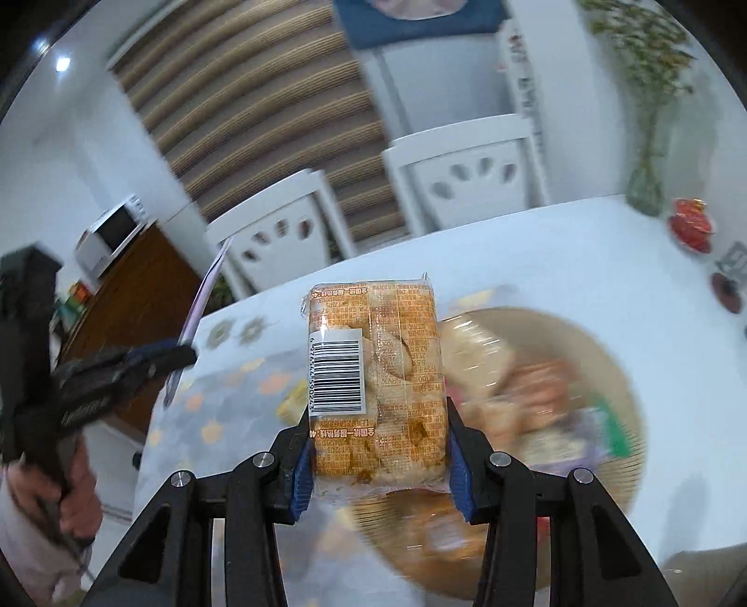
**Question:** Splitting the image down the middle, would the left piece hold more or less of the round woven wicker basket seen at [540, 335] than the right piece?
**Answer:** less

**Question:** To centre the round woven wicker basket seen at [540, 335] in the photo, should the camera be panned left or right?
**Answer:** right

